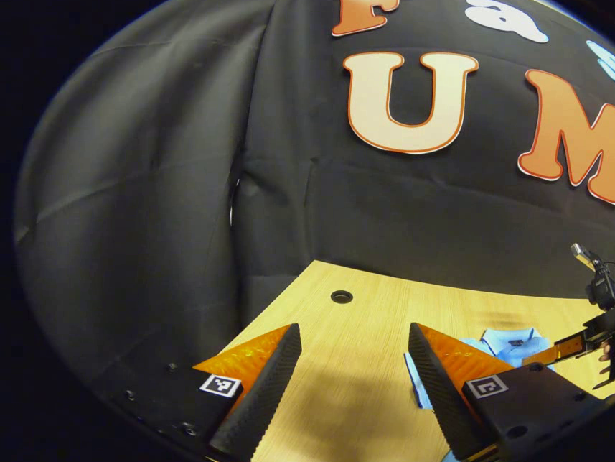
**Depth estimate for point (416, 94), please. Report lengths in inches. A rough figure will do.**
Point (416, 94) sits 15 inches from the camera.

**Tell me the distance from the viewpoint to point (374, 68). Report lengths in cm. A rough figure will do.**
Point (374, 68) is at a depth of 41 centimeters.

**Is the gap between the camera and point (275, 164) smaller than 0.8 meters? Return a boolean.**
True

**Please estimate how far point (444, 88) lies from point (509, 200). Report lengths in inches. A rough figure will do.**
The direct distance between point (444, 88) and point (509, 200) works out to 13 inches.

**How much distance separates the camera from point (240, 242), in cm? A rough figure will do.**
Point (240, 242) is at a depth of 61 centimeters.

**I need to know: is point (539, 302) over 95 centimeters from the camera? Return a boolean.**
False

